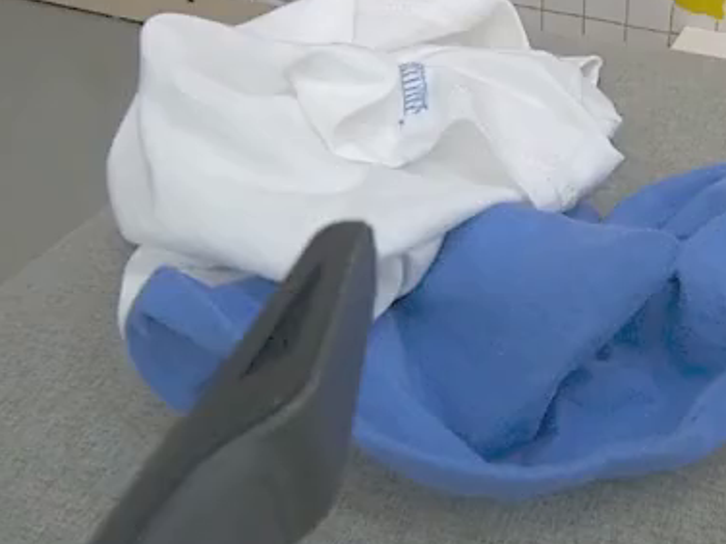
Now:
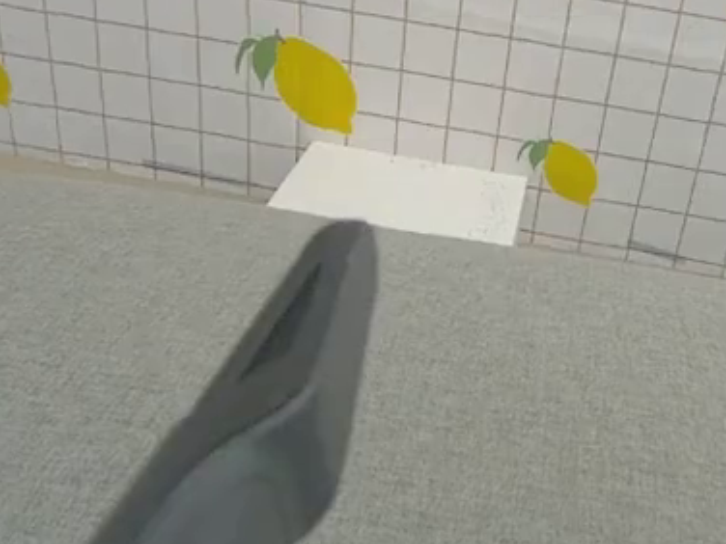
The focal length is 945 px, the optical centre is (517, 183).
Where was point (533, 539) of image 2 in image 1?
out of view
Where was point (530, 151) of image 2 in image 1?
out of view
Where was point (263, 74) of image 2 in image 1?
out of view
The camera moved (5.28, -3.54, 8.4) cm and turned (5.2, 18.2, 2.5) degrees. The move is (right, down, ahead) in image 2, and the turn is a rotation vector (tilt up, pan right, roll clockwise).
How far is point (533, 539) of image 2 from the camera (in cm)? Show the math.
Same point in image 1: out of view, so can't triangulate
Estimated depth ~ 26.3 cm
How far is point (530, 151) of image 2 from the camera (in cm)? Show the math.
Same point in image 1: out of view, so can't triangulate
Estimated depth ~ 93.3 cm
